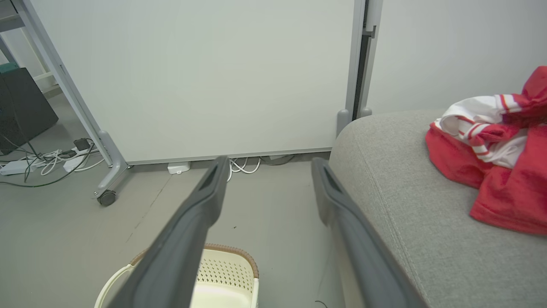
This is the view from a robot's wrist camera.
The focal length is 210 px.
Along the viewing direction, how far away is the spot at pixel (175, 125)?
801 millimetres
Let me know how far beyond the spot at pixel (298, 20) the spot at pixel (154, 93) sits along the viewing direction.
137 millimetres
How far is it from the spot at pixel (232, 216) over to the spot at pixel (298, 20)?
640 millimetres
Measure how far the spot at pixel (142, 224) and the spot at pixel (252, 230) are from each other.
397 millimetres
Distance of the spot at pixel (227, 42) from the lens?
628 millimetres
